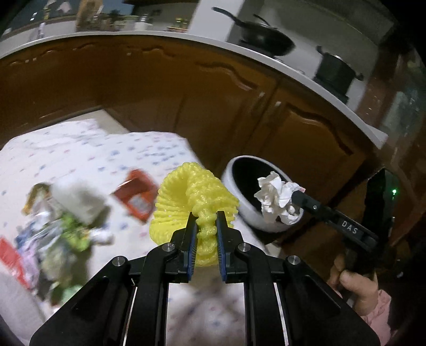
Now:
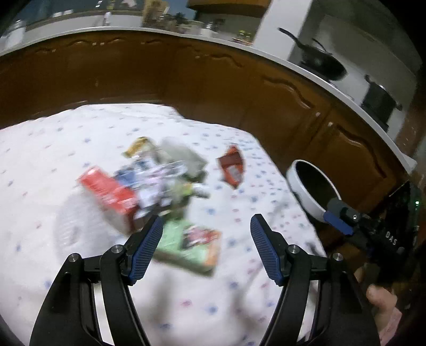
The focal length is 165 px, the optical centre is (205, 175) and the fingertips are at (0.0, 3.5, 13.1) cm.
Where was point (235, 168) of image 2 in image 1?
[140, 198]
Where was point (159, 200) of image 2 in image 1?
[43, 275]
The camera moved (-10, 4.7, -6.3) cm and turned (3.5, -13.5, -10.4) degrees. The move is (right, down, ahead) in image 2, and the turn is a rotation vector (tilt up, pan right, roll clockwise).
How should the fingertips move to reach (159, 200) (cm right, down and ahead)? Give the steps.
Match in image 1: (43, 275)
Lens distortion: too large to triangulate
Estimated depth ≈ 15.7 cm
Right of the camera ≈ -4.5 cm
Down from the camera ≈ 2.5 cm
From the fingertips = (right, down, depth) − fingertips = (-4.5, 2.5, 15.7) − (0.0, 3.5, 13.1) = (-4.5, -1.0, 2.6) cm
Between the fingers? no
